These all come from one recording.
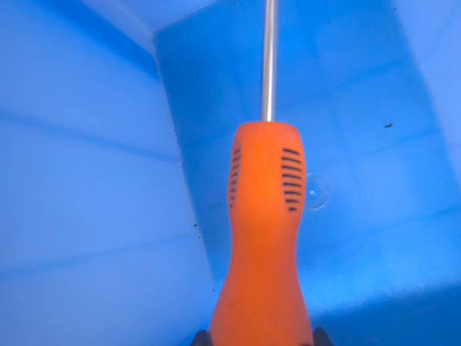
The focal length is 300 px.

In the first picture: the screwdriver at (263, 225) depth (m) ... 0.080
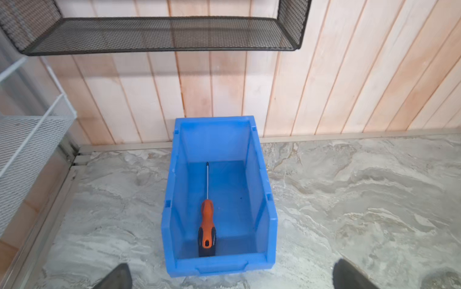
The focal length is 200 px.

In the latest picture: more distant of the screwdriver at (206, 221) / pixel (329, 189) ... pixel (329, 189)
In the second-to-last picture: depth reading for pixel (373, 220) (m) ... 0.133
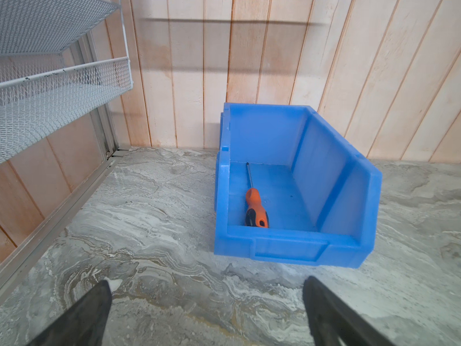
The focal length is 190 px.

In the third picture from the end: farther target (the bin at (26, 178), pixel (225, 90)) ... pixel (225, 90)
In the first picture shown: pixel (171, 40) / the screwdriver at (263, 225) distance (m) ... 0.132
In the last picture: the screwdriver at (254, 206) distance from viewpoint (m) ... 0.267
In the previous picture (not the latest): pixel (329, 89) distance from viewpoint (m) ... 0.477
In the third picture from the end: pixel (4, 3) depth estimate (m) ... 0.102
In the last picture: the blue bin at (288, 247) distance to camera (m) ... 0.207
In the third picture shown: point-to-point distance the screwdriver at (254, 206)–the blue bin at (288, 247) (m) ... 0.073
